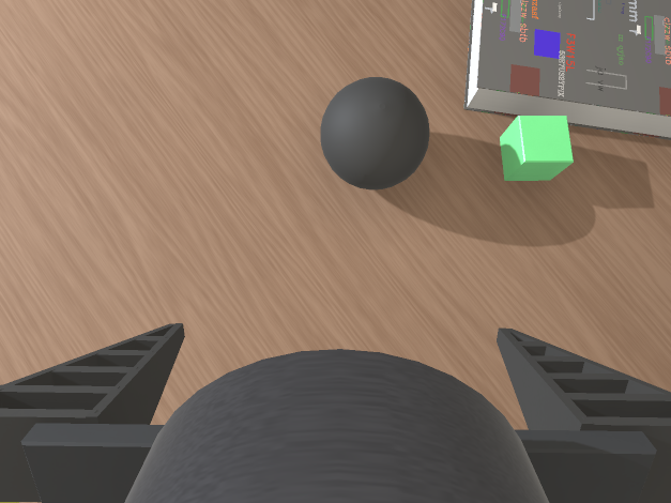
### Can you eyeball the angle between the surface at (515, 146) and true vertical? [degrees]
0

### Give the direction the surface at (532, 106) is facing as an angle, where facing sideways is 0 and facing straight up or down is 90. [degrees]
0

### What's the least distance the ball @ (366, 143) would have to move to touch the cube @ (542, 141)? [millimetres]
60

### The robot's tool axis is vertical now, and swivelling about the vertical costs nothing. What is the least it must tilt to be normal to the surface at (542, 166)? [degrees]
88

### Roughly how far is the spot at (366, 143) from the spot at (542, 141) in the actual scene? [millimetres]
119

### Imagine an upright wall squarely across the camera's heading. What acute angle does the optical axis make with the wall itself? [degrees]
14

